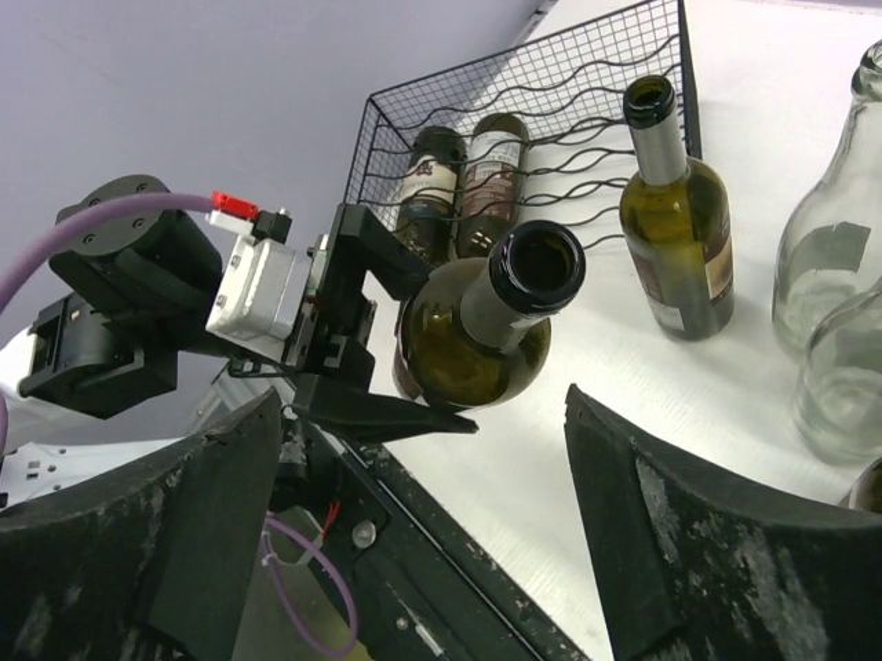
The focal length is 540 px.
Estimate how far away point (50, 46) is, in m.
0.51
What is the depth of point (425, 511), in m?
0.59
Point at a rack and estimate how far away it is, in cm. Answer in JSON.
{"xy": [561, 81], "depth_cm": 73.5}
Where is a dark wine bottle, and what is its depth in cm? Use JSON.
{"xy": [500, 138], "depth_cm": 64.5}
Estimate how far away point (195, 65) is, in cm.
60.1
